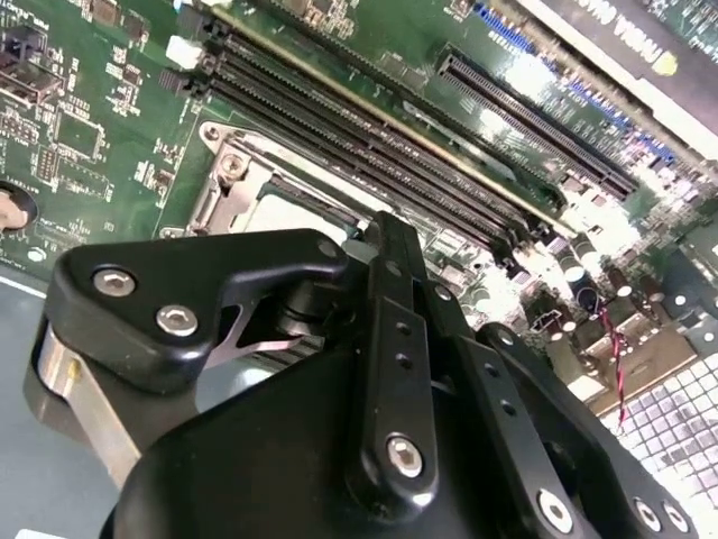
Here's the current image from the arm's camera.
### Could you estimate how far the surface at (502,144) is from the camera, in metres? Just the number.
0.166

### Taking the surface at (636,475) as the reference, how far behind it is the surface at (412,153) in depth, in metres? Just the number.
0.086

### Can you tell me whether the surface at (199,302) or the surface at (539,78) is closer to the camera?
surface at (199,302)

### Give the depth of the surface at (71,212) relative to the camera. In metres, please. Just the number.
0.195

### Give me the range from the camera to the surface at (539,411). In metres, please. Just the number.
0.098

